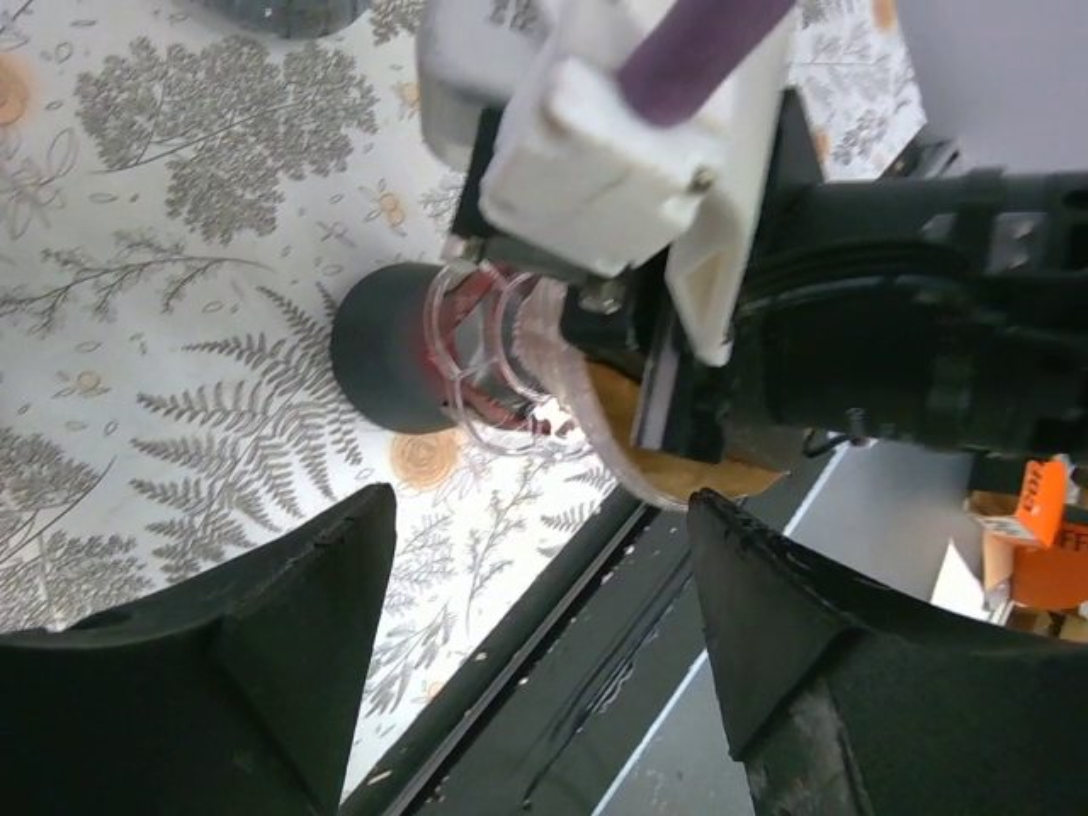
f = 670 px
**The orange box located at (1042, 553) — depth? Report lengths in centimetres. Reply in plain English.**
Depth: 84.5 centimetres.

